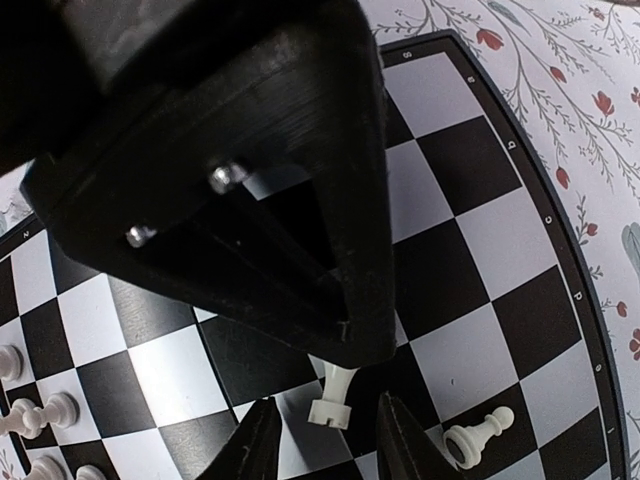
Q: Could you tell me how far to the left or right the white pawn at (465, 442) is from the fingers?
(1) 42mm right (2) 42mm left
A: 1
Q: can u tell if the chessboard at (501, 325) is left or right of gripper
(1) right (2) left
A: 1
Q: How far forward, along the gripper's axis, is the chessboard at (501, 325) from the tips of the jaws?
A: 18mm
